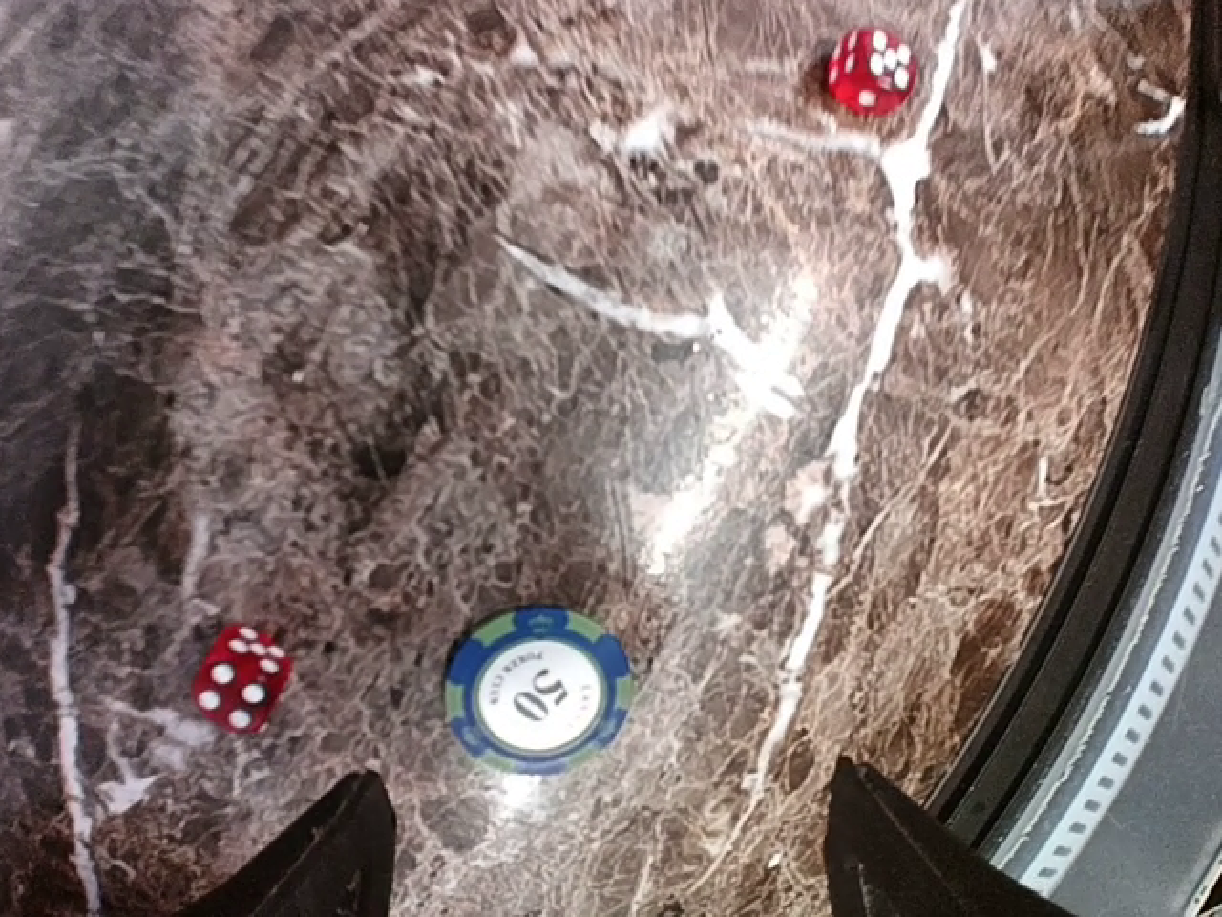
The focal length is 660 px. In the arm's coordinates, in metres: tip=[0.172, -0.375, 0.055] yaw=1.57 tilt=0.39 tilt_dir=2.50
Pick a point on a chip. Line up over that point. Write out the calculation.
Chip: at (541, 679)
Where the gripper would land: (562, 700)
Error right in the picture ≈ -0.005 m
Error up in the picture ≈ 0.005 m
Picture right, in the arm's axes = (cos(yaw), sin(yaw)) = (cos(1.57), sin(1.57)) = (0.001, 1.000)
Picture up, in the arm's axes = (-sin(yaw), cos(yaw)) = (-1.000, 0.001)
Move = error right · picture right + error up · picture up = -0.005 · (0.001, 1.000) + 0.005 · (-1.000, 0.001) = (-0.005, -0.005) m
New position = tip + move = (0.172, -0.375) + (-0.005, -0.005) = (0.167, -0.380) m
Length of the move = √((-0.005)² + (-0.005)²) = 0.007 m
Lined up before the move (within 0.02 m)? 0.007 < 0.02, so yes
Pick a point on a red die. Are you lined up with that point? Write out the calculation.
Red die: at (243, 673)
Where the gripper would land: (562, 700)
Error right in the picture ≈ -0.062 m
Error up in the picture ≈ 0.015 m
Picture right, in the arm's axes = (cos(yaw), sin(yaw)) = (cos(1.57), sin(1.57)) = (0.001, 1.000)
Picture up, in the arm's axes = (-sin(yaw), cos(yaw)) = (-1.000, 0.001)
Move = error right · picture right + error up · picture up = -0.062 · (0.001, 1.000) + 0.015 · (-1.000, 0.001) = (-0.015, -0.062) m
New position = tip + move = (0.172, -0.375) + (-0.015, -0.062) = (0.157, -0.437) m
Length of the move = √((-0.015)² + (-0.062)²) = 0.064 m
Lined up (within 0.02 m)? 0.064 ≥ 0.02, so no
